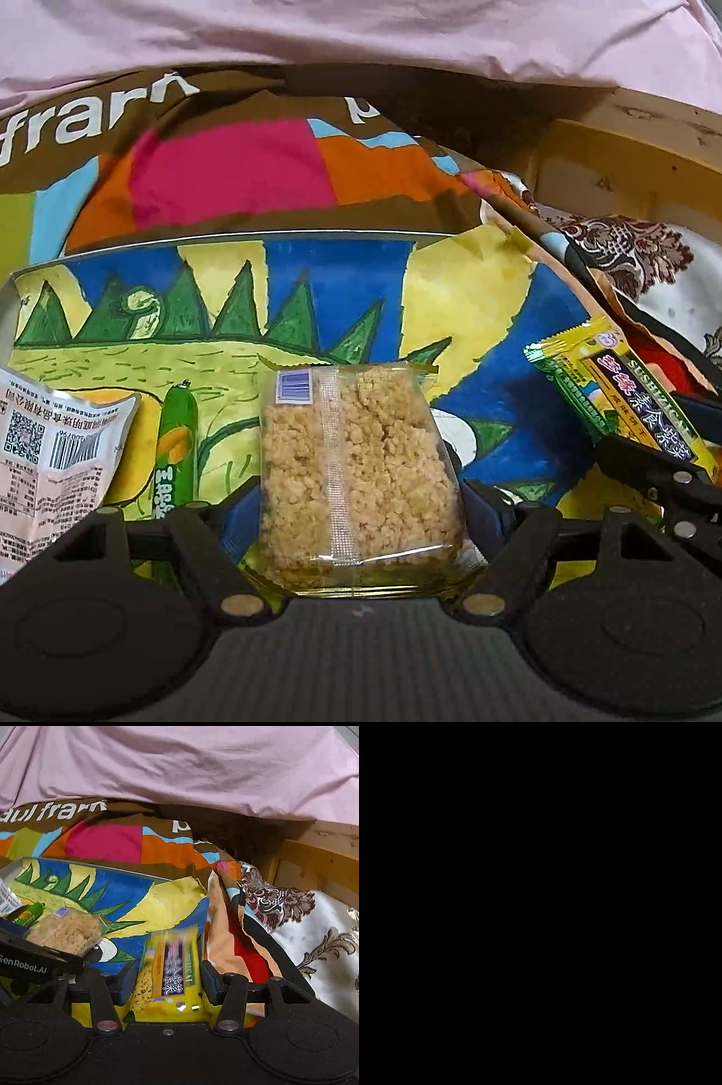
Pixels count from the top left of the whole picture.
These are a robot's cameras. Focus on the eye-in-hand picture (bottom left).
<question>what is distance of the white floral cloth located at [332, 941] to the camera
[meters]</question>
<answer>0.168 meters</answer>
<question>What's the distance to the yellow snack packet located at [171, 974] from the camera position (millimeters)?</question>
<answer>125 millimeters</answer>
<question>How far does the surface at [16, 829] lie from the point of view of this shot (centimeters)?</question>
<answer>34.4 centimeters</answer>
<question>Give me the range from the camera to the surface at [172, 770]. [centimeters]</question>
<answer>42.7 centimeters</answer>
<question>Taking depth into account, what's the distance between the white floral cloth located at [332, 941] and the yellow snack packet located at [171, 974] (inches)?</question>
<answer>6.7 inches</answer>
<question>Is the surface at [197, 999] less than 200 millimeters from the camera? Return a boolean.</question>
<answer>true</answer>
